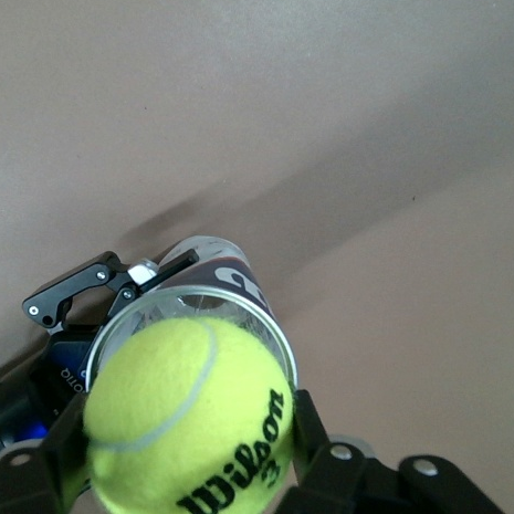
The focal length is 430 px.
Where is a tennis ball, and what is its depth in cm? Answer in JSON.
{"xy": [188, 411], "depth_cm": 11.7}
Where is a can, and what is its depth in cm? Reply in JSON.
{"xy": [220, 287], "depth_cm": 17.2}
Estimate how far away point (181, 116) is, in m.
0.322
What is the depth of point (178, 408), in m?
0.117
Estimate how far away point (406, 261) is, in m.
0.369
